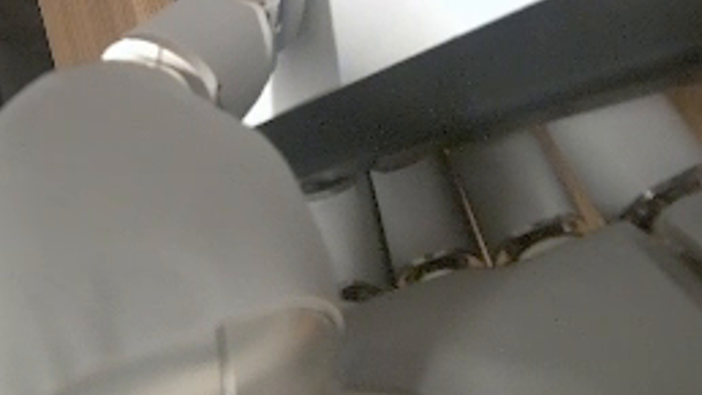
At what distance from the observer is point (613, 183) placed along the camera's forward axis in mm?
94

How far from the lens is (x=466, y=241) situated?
106mm

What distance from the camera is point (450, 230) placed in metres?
0.106

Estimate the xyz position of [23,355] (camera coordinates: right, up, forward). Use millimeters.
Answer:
(-28, -12, 51)

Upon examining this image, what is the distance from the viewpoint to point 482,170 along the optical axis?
0.351 feet

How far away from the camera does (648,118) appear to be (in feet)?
0.310

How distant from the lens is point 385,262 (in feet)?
0.355

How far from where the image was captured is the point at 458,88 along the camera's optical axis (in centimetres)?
10.3

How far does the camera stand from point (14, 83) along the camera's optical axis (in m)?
0.472

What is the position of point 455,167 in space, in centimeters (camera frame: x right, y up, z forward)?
(1.8, 0.6, 11.1)

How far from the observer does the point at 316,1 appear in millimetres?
138
